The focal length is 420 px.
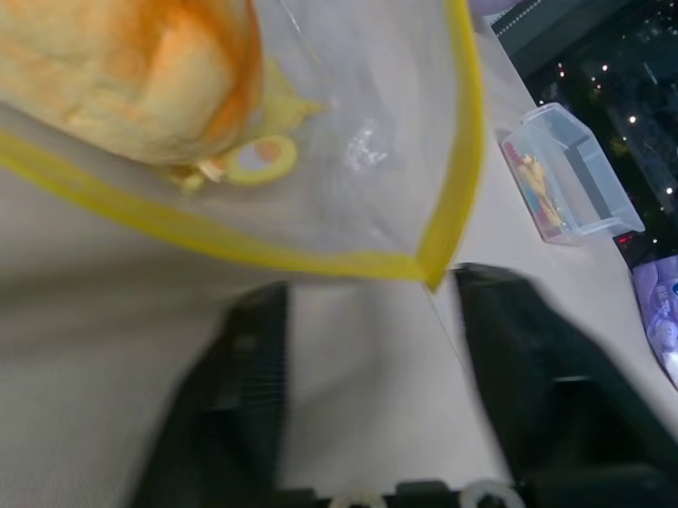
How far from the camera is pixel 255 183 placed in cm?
12.5

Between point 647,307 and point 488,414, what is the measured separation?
0.405m

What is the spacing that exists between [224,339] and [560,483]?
0.193 feet

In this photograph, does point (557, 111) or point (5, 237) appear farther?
point (557, 111)

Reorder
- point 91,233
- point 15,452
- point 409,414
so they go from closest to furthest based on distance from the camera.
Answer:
point 15,452
point 91,233
point 409,414

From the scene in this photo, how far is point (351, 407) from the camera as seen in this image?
11.1cm

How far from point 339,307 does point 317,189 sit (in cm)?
4.5

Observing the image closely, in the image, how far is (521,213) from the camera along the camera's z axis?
0.290 m

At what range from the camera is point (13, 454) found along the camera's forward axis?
6.3 cm

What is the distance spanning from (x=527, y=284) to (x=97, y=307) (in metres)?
0.085

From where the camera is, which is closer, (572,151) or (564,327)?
(564,327)

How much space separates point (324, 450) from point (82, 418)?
0.174ft

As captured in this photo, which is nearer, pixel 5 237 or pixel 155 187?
pixel 5 237

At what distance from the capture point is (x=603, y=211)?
358mm

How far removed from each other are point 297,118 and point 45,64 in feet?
0.297

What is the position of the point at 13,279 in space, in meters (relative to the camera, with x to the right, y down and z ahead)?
(-0.058, 0.005, 0.072)

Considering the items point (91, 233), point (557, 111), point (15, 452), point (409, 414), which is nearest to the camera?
point (15, 452)

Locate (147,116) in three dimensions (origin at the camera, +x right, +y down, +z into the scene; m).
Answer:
(-0.037, -0.026, 0.079)

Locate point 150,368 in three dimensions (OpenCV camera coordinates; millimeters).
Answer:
(-38, 23, 82)

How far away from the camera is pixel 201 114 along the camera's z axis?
8.5cm

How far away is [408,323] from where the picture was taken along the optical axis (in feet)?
0.465

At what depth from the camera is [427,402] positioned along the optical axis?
131 mm

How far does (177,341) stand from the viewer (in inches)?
3.43
